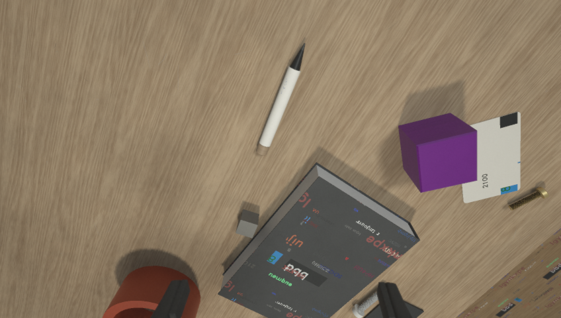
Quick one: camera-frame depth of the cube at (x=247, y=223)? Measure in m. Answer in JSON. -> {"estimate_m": 0.310}
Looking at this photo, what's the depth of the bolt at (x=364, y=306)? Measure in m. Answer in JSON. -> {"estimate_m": 0.373}
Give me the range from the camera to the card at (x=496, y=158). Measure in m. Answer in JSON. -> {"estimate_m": 0.291}
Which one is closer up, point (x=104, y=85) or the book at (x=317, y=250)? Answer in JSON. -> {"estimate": "point (x=104, y=85)"}
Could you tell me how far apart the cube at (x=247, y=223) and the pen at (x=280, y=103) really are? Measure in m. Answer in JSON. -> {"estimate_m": 0.127}
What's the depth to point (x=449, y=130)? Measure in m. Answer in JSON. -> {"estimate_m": 0.245}
